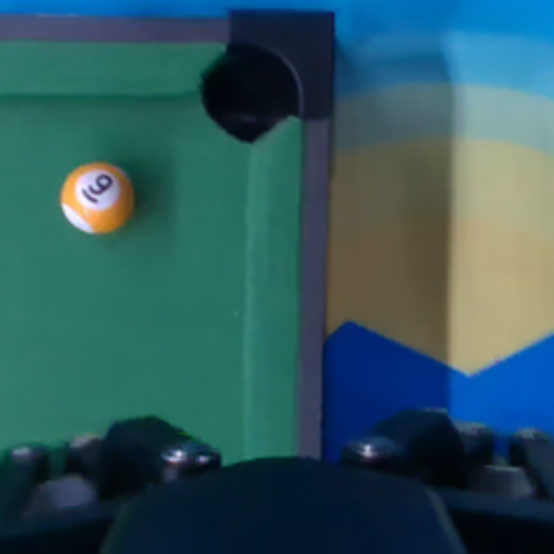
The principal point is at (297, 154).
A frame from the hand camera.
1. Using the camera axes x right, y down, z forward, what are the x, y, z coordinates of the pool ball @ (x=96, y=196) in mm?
[-70, 15, 340]
